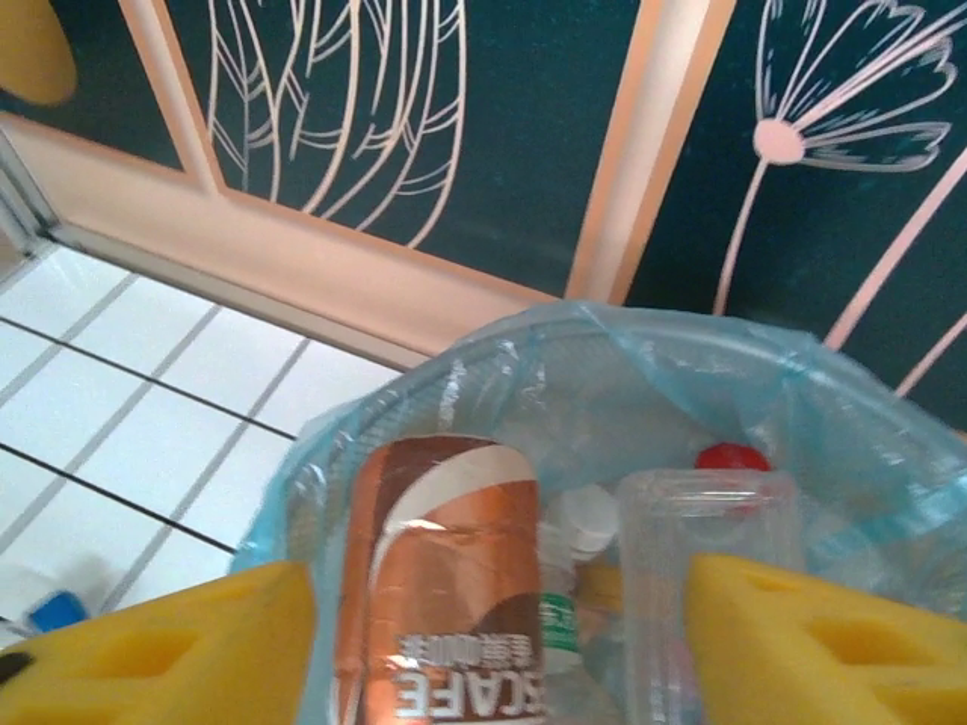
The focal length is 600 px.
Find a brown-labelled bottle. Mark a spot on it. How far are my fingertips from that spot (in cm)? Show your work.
Where the fingertips would meet: at (496, 589), depth ≈ 9.3 cm
Brown-labelled bottle: at (446, 574), depth ≈ 15.3 cm
Ahead = object depth - fingertip depth = 15.3 - 9.3 = 6.0 cm
Right of the fingertips ≈ -1.1 cm
Down from the fingertips ≈ 1.9 cm
Straight-line distance = √(ahead² + right² + down²) = √(6.0² + (-1.1)² + 1.9²) = 6.4 cm
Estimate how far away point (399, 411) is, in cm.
19.7
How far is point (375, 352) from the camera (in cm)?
56.0
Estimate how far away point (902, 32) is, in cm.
26.0
